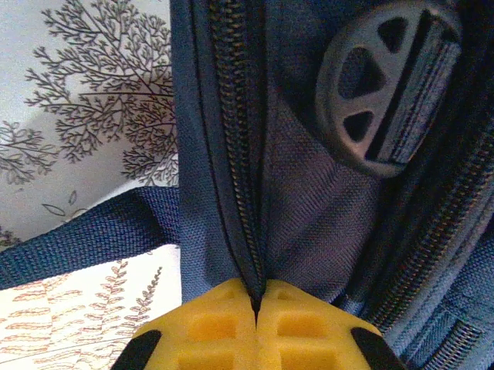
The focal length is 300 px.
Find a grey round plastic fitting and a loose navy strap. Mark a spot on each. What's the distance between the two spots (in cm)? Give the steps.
Grey round plastic fitting: pixel (382, 77), depth ≈ 7.5 cm
Loose navy strap: pixel (92, 238), depth ≈ 10.3 cm
Difference across the image ≈ 9.9 cm
Depth difference = 10.3 - 7.5 = 2.8 cm
Straight-line distance = √(difference across the image² + depth difference²) = √(9.9² + 2.8²) = 10.3 cm
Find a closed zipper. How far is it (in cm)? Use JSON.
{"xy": [228, 146], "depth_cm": 7.4}
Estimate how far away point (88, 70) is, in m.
0.098
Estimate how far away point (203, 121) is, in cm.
7.4
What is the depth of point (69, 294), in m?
0.109
